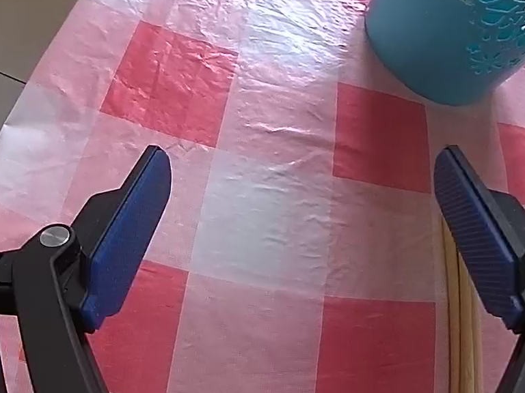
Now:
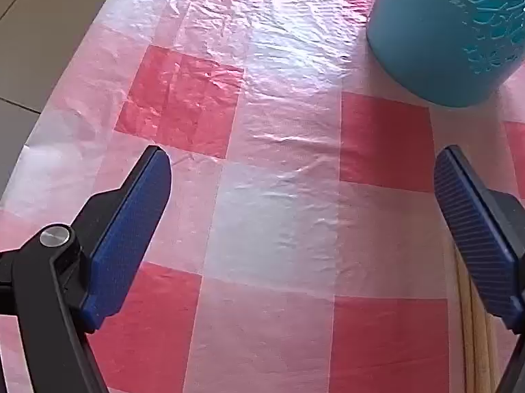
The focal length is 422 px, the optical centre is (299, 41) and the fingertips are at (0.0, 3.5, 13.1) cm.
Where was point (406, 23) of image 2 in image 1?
[409, 16]
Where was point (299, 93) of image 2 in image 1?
[294, 81]
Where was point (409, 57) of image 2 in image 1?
[409, 51]
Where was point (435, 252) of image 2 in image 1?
[425, 255]
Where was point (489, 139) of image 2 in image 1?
[483, 140]
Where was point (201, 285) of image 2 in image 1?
[187, 281]
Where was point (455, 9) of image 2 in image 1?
[463, 7]
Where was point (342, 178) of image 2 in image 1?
[335, 173]
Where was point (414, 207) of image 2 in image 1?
[407, 207]
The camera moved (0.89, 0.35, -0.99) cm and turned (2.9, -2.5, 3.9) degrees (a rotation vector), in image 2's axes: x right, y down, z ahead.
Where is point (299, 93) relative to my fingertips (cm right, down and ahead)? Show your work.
In image 1: (294, 81)
Lens distortion: small
Without the rotation = (294, 81) rotated by (-2.9, 2.5, -3.9) degrees = (316, 102)
Disparity in x = 316 - 299 = 17 px
Pixels from centre = 316 - 299 = 17 px
Depth = (focal length * move right - pixels from centre * move ahead) / disparity = (422 * 0.89 - 17 * (-0.99)) / 17 = (375.58 - (-16.83)) / 17 = 392.41 / 17 = 23.1 cm
Right of the camera = (x - centre x) * depth / focal length = (299 - 299) * 23.1 / 422 = 0.0 cm
Down from the camera = (y - centre y) * depth / focal length = (93 - 41) * 23.1 / 422 = 2.8 cm
From the fingertips = (right, down, depth) - fingertips = (0.0, 2.8, 23.1) - (0.0, 3.5, 13.1) = (0.0, -0.7, 10.0) cm
Between the fingers? no
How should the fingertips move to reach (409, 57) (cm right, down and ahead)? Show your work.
In image 1: (409, 51)
Lens distortion: small
Without the rotation = (409, 51) rotated by (-2.9, 2.5, -3.9) degrees = (430, 64)
Disparity in x = 430 - 409 = 21 px
Pixels from centre = 430 - 299 = 131 px
Depth = (focal length * move right - pixels from centre * move ahead) / disparity = (422 * 0.89 - 131 * (-0.99)) / 21 = (375.58 - (-129.69)) / 21 = 505.27 / 21 = 24.1 cm
Right of the camera ≈ 6.5 cm
Down from the camera ≈ 1.0 cm
From the fingertips = (right, down, depth) - fingertips = (6.5, 1.0, 24.1) - (0.0, 3.5, 13.1) = (6.5, -2.5, 11.0) cm
Between the fingers? no
